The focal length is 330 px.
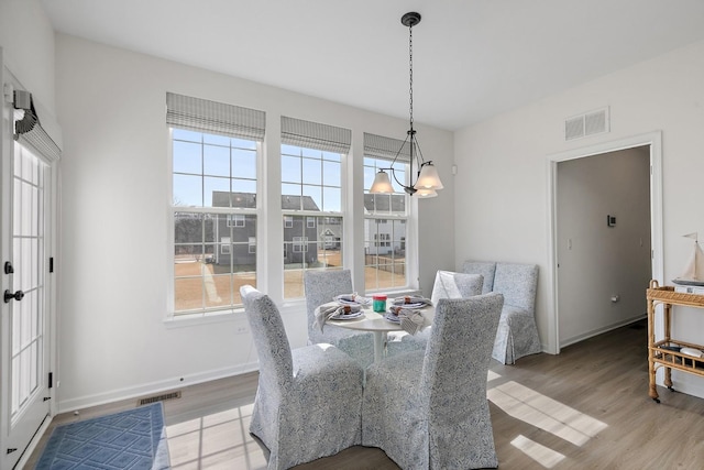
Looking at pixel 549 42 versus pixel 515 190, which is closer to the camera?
pixel 549 42

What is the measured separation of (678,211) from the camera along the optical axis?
9.20 feet

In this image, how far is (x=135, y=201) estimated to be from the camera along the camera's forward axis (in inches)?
109

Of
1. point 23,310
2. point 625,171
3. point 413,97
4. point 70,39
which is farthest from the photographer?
point 625,171

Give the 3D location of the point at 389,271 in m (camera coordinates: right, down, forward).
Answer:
(0.49, 0.47, 4.30)

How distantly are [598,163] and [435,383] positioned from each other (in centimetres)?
421

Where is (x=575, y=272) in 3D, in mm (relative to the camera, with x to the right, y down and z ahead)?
(2733, 457, 4039)

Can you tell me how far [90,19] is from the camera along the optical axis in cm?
237

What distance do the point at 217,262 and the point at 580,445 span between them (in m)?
3.14

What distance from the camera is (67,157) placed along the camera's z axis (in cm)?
254

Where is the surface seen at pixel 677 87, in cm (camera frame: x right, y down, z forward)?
(276, -125, 281)

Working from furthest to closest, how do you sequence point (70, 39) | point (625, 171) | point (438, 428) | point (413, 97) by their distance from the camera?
point (625, 171) → point (413, 97) → point (70, 39) → point (438, 428)

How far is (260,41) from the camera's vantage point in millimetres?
2629

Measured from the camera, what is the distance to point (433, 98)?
371 cm

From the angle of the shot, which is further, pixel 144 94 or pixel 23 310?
pixel 144 94

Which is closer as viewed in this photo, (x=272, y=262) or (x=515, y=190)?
(x=272, y=262)

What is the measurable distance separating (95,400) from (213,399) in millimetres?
897

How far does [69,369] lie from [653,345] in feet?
15.1

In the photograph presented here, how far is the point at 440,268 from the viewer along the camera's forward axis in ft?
15.2

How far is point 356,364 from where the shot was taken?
2113mm

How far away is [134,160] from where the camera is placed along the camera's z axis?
9.14 ft

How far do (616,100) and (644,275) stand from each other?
3.20 metres

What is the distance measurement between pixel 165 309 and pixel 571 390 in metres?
3.55
